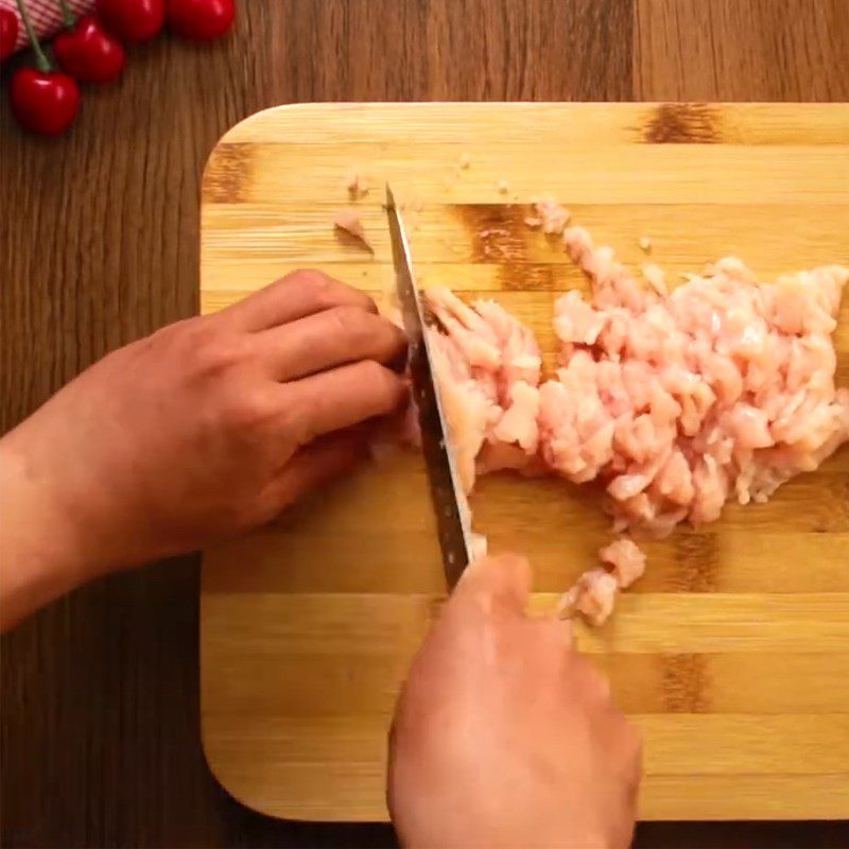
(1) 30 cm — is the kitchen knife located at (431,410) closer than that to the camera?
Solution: No.
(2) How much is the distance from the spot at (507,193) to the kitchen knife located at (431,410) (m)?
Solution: Approximately 0.101 m.
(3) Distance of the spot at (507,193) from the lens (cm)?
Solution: About 67.4 cm.
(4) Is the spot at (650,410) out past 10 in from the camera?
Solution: Yes.
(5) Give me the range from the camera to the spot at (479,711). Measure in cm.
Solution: Around 53.5 cm.
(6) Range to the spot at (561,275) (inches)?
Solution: It's about 26.5 in away.
